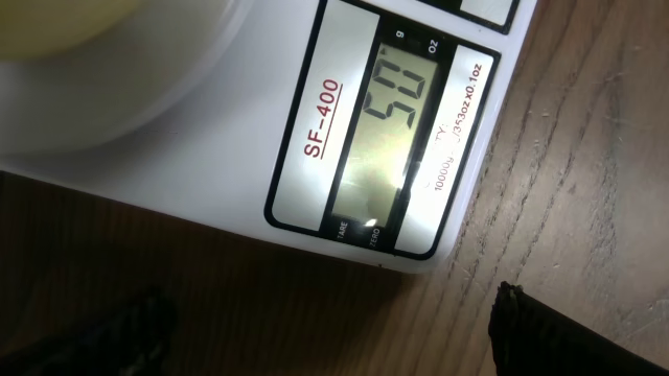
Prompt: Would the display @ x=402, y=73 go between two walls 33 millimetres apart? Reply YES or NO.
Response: YES.

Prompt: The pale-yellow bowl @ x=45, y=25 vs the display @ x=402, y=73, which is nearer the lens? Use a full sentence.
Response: In the comparison between the pale-yellow bowl @ x=45, y=25 and the display @ x=402, y=73, the closer to the camera is the pale-yellow bowl.

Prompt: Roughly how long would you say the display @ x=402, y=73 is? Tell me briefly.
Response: In real life, the display @ x=402, y=73 is about 52 millimetres long.

